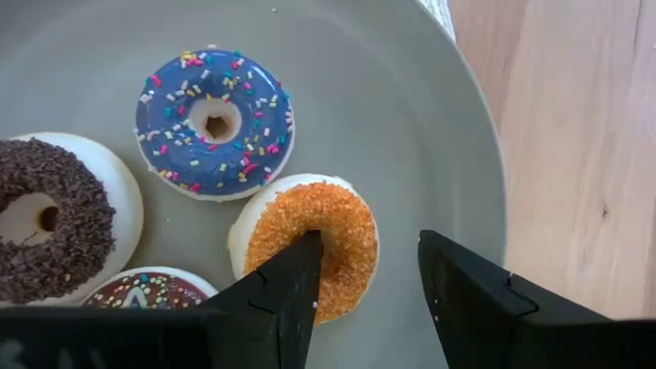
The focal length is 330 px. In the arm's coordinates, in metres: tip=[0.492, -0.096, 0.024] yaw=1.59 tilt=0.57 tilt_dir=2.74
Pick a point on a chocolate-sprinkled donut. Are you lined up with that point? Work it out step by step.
Chocolate-sprinkled donut: pixel (42, 221)
Where the gripper would land: (361, 246)
Error right in the image ≈ -0.094 m
Error up in the image ≈ 0.007 m
Image right, in the arm's axes = (cos(yaw), sin(yaw)) = (cos(1.59), sin(1.59)) = (-0.019, 1.000)
Image up, in the arm's axes = (-sin(yaw), cos(yaw)) = (-1.000, -0.019)
Move = error right × image right + error up × image up = -0.094 × (-0.019, 1.000) + 0.007 × (-1.000, -0.019) = (-0.005, -0.094) m
Target = tip + move = (0.492, -0.096) + (-0.005, -0.094) = (0.487, -0.190) m
Length of the move = √((-0.005)² + (-0.094)²) = 0.094 m
Lined up (within 0.02 m)? 0.094 ≥ 0.02, so no
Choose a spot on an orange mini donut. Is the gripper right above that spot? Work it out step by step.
Orange mini donut: pixel (338, 231)
Where the gripper would land: (361, 246)
Error right in the image ≈ -0.011 m
Error up in the image ≈ 0.004 m
Image right, in the arm's axes = (cos(yaw), sin(yaw)) = (cos(1.59), sin(1.59)) = (-0.019, 1.000)
Image up, in the arm's axes = (-sin(yaw), cos(yaw)) = (-1.000, -0.019)
Move = error right × image right + error up × image up = -0.011 × (-0.019, 1.000) + 0.004 × (-1.000, -0.019) = (-0.004, -0.011) m
Target = tip + move = (0.492, -0.096) + (-0.004, -0.011) = (0.488, -0.107) m
Length of the move = √((-0.004)² + (-0.011)²) = 0.012 m
Lined up (within 0.02 m)? 0.012 < 0.02, so yes
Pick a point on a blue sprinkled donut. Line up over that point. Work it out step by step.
Blue sprinkled donut: pixel (214, 121)
Where the gripper would land: (361, 246)
Error right in the image ≈ -0.048 m
Error up in the image ≈ 0.038 m
Image right, in the arm's axes = (cos(yaw), sin(yaw)) = (cos(1.59), sin(1.59)) = (-0.019, 1.000)
Image up, in the arm's axes = (-sin(yaw), cos(yaw)) = (-1.000, -0.019)
Move = error right × image right + error up × image up = -0.048 × (-0.019, 1.000) + 0.038 × (-1.000, -0.019) = (-0.037, -0.049) m
Target = tip + move = (0.492, -0.096) + (-0.037, -0.049) = (0.455, -0.145) m
Length of the move = √((-0.037)² + (-0.049)²) = 0.061 m
Lined up before moving (within 0.02 m)? 0.061 ≥ 0.02, so no
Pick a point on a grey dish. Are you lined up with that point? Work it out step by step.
Grey dish: pixel (411, 103)
Where the gripper would land: (361, 246)
Error right in the image ≈ 0.024 m
Error up in the image ≈ 0.056 m
Image right, in the arm's axes = (cos(yaw), sin(yaw)) = (cos(1.59), sin(1.59)) = (-0.019, 1.000)
Image up, in the arm's axes = (-sin(yaw), cos(yaw)) = (-1.000, -0.019)
Move = error right × image right + error up × image up = 0.024 × (-0.019, 1.000) + 0.056 × (-1.000, -0.019) = (-0.056, 0.023) m
Target = tip + move = (0.492, -0.096) + (-0.056, 0.023) = (0.436, -0.073) m
Length of the move = √((-0.056)² + 0.023²) = 0.061 m
Lined up (within 0.02 m)? 0.061 ≥ 0.02, so no
